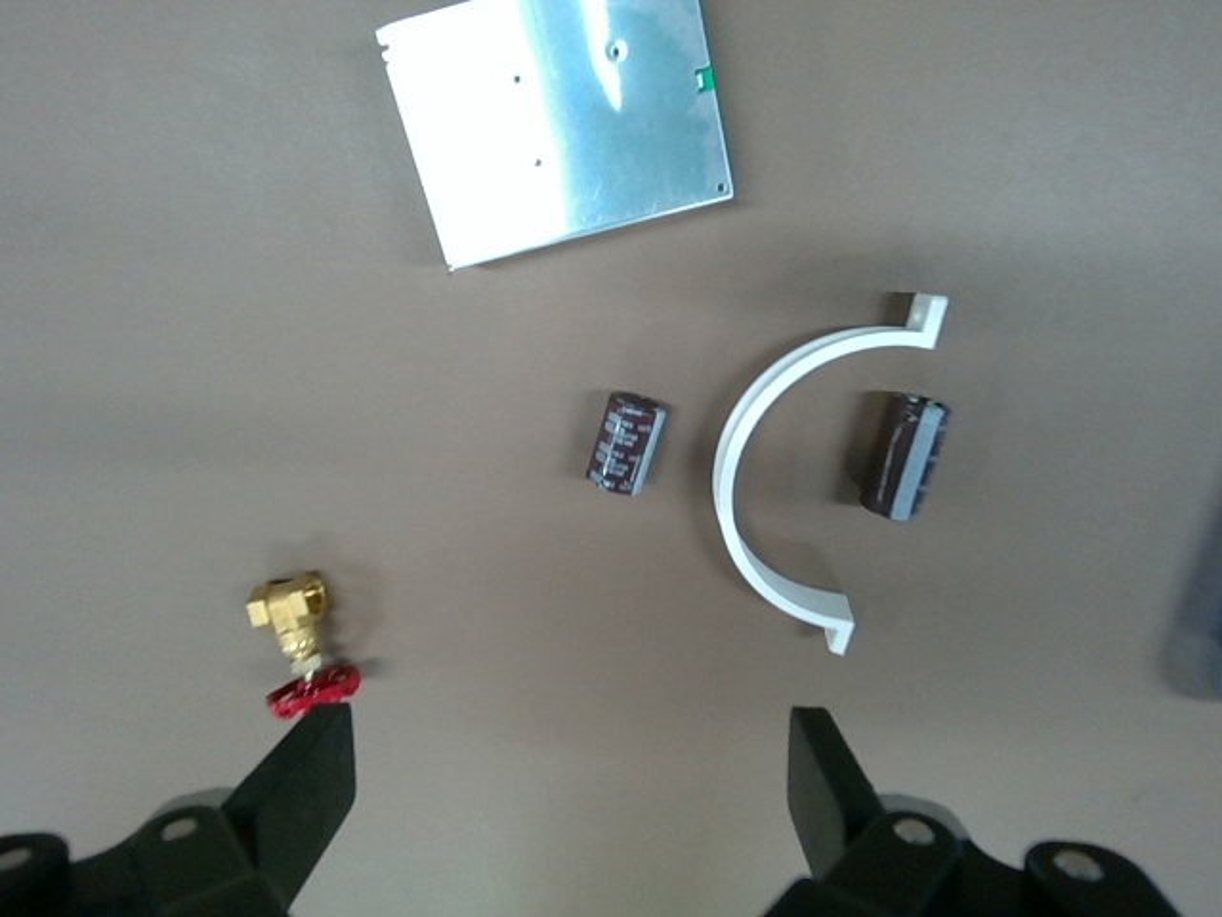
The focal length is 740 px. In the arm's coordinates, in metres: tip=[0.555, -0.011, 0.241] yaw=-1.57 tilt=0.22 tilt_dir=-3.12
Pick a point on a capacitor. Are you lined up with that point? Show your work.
Capacitor: at (634, 419)
Going straight down, the gripper lands at: (594, 453)
Error right in the picture ≈ 0.021 m
Error up in the picture ≈ 0.020 m
Picture right, in the arm's axes = (cos(yaw), sin(yaw)) = (cos(-1.57), sin(-1.57)) = (0.001, -1.000)
Picture up, in the arm's axes = (-sin(yaw), cos(yaw)) = (1.000, 0.001)
Move = error right × picture right + error up × picture up = 0.021 × (0.001, -1.000) + 0.020 × (1.000, 0.001) = (0.020, -0.021) m
Goal = tip + move = (0.555, -0.011) + (0.020, -0.021) = (0.575, -0.032) m
Distance to move = √(0.020² + (-0.021)²) = 0.029 m
Lined up (within 0.02 m)? 0.029 ≥ 0.02, so no
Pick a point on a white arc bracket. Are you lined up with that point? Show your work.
White arc bracket: at (816, 606)
Going straight down, the gripper lands at: (594, 453)
Error right in the picture ≈ 0.120 m
Error up in the picture ≈ -0.091 m
Picture right, in the arm's axes = (cos(yaw), sin(yaw)) = (cos(-1.57), sin(-1.57)) = (0.001, -1.000)
Picture up, in the arm's axes = (-sin(yaw), cos(yaw)) = (1.000, 0.001)
Move = error right × picture right + error up × picture up = 0.120 × (0.001, -1.000) + (-0.091) × (1.000, 0.001) = (-0.091, -0.120) m
Goal = tip + move = (0.555, -0.011) + (-0.091, -0.120) = (0.464, -0.131) m
Distance to move = √((-0.091)² + (-0.120)²) = 0.151 m
Lined up (within 0.02 m)? 0.151 ≥ 0.02, so no
